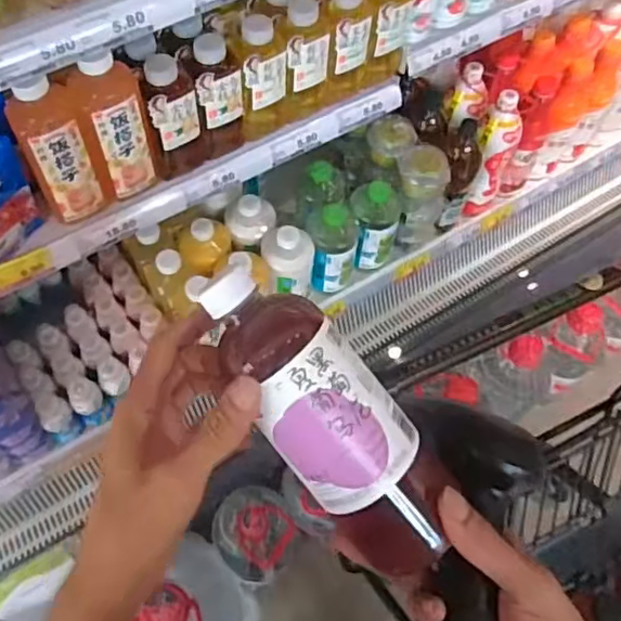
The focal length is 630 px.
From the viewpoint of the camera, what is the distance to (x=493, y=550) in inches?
13.90

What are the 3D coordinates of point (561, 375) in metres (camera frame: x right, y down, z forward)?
(0.505, 0.119, 1.399)

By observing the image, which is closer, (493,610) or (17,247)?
(493,610)

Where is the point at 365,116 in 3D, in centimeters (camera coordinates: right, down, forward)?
(8.4, -30.1, 95.2)

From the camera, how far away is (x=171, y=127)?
0.76 metres

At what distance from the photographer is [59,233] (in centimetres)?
80.8

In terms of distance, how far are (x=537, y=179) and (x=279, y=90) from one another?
2.327 ft

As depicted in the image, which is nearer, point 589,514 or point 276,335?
point 276,335

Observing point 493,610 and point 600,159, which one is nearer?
point 493,610

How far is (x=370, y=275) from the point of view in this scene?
1209mm

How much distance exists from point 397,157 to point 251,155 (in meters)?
0.31

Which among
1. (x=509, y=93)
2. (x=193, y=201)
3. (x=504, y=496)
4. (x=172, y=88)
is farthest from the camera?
(x=509, y=93)

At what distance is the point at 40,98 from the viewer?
0.64 meters

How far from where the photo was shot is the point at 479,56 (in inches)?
44.68

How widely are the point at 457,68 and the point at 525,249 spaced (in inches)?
17.07

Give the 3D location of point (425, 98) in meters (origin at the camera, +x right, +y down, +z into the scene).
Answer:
(0.214, -0.404, 1.173)

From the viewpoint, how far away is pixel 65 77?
2.183 ft

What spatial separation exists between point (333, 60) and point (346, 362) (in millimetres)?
617

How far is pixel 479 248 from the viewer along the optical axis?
4.386 feet

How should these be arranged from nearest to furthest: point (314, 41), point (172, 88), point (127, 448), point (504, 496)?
point (127, 448) < point (504, 496) < point (172, 88) < point (314, 41)

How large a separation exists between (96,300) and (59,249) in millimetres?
261

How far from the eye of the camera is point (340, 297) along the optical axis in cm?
119.3

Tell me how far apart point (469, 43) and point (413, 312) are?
0.54 meters
